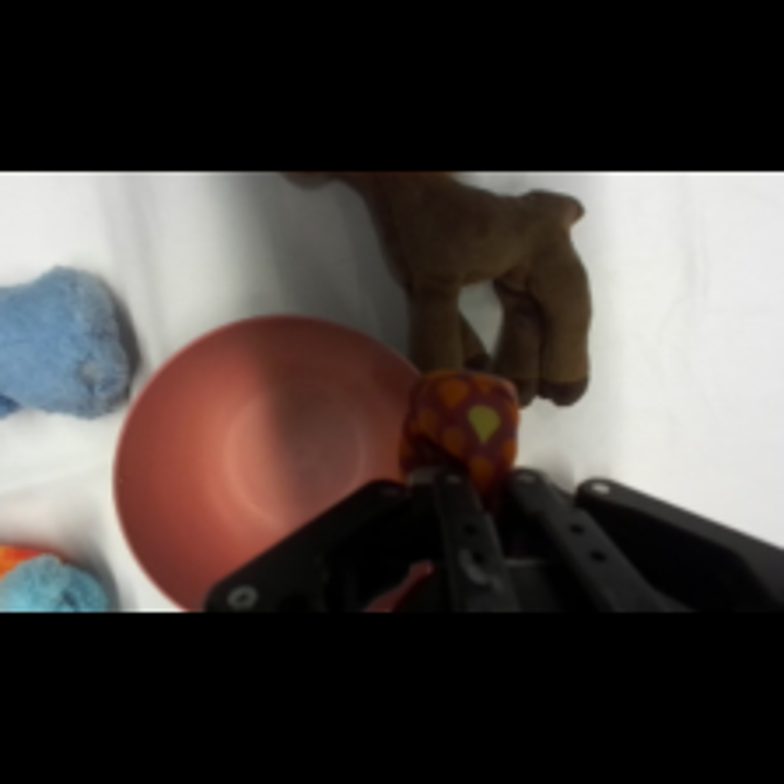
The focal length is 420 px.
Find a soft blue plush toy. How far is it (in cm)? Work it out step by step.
Location: (61, 348)
Endpoints: (64, 271), (64, 411)
Size in the image = 411 - 271 = 140 px
Real size ≈ 7.3 cm
Depth = focal length · real size / size in the image = 420 · 7.3 / 140 = 21.9 cm
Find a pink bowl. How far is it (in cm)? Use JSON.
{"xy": [257, 428], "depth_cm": 26.8}
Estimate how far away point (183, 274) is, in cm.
25.4
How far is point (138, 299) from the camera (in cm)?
25.3
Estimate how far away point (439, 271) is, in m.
0.22
